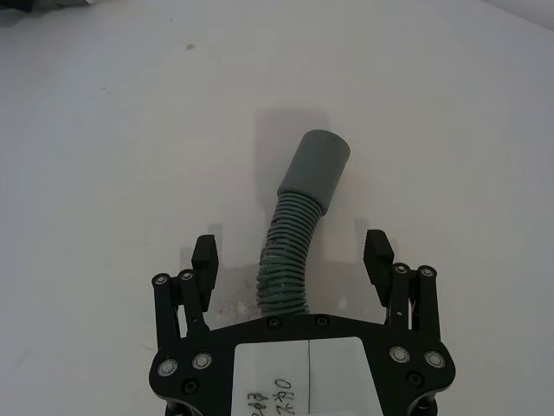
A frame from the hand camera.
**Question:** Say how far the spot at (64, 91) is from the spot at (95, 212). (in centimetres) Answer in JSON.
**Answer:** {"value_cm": 8.8}

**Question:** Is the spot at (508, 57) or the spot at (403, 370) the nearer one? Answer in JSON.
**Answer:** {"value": "spot at (403, 370)"}

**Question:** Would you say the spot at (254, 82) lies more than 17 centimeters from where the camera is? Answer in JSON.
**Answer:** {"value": true}

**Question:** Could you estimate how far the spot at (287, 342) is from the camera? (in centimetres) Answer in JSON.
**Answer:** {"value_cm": 11.0}

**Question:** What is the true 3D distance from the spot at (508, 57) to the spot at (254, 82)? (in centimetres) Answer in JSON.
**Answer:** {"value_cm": 16.9}

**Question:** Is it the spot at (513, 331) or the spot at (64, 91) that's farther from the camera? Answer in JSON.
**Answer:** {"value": "spot at (64, 91)"}

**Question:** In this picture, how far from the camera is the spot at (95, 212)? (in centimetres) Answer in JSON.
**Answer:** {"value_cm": 19.2}

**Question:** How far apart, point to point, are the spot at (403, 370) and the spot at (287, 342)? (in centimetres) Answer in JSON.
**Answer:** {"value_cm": 3.6}

